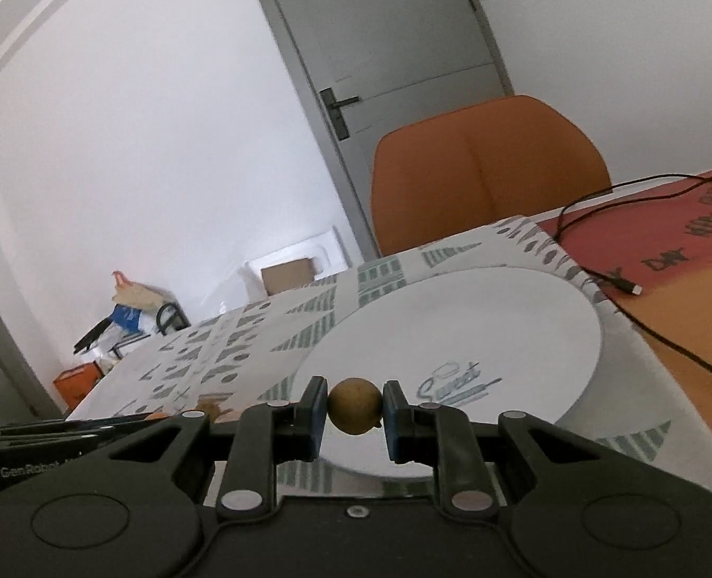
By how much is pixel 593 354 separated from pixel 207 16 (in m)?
1.890

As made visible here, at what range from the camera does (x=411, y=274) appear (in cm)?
43.6

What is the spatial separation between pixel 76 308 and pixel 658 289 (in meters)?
2.586

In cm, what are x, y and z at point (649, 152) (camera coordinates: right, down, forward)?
(72.6, -34.2, 73.0)

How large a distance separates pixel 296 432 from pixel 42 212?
2482mm

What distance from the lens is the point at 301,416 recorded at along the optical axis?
9.8 cm

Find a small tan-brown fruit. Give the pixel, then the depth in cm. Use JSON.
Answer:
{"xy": [355, 405], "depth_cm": 12.0}

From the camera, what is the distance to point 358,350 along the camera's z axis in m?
0.299

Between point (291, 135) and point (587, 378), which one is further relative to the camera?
point (291, 135)

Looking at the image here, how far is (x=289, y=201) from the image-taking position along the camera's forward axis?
1691mm

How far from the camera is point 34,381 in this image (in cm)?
197.4

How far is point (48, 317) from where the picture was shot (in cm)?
199.0

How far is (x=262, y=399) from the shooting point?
1.054 ft

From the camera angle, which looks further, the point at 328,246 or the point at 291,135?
the point at 328,246

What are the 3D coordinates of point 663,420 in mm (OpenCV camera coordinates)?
(157, 67, 146)

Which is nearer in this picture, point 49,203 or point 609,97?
point 609,97

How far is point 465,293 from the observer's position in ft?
1.000

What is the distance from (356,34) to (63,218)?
1.799m
